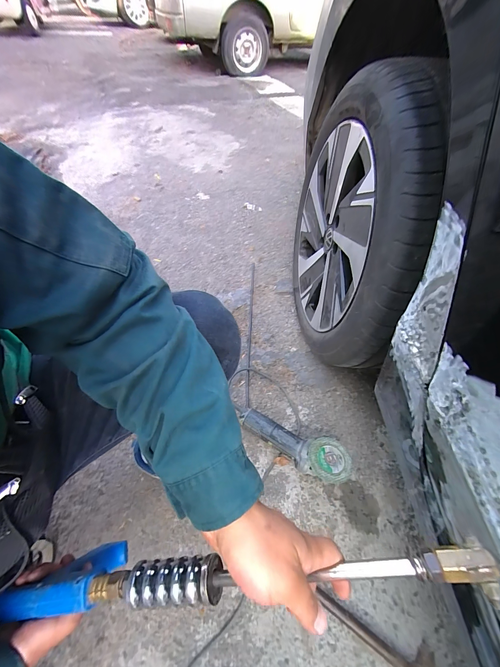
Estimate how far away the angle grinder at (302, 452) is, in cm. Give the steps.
Edge pixels: (240, 421), (351, 469)
True size ≈ 30.6 cm
Apparent size = √((351 − 240)² + (469 − 421)²) = 121 px
Focal length ≈ 260 px
Distance = focal length × true size ÷ apparent size = 260 × 30.6 ÷ 121 = 65.8 cm
